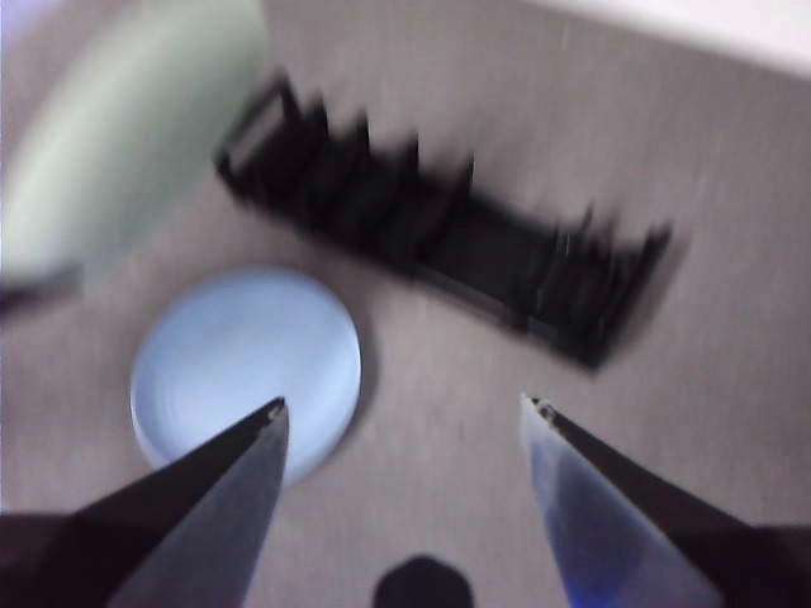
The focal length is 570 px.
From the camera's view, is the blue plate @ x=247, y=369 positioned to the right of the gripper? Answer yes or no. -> No
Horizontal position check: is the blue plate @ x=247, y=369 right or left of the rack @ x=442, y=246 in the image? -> Left
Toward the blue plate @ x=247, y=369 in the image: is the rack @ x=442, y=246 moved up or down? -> Down
